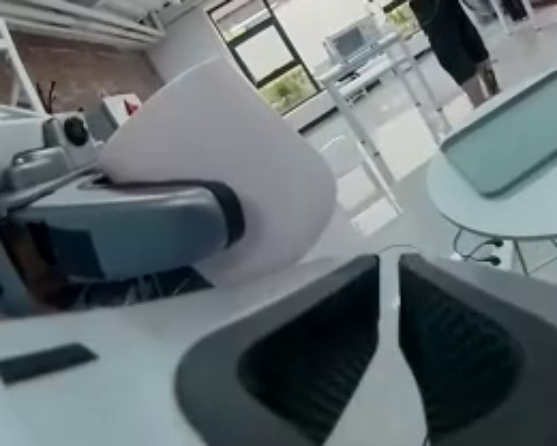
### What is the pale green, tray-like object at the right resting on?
It is resting on a round white table.

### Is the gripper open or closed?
The gripper looks nearly closed, with only a narrow gap between its fingertips.

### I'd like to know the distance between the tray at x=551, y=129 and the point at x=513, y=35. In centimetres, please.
353 cm.

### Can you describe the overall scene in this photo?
The photo shows a bright indoor workspace seen at a tilt, with white furniture, windows and a pale floor. A large white and grey piece of equipment takes up the left side, and dark ribbed gripper fingers are at the bottom. A person in dark shorts is partly visible near the top right.

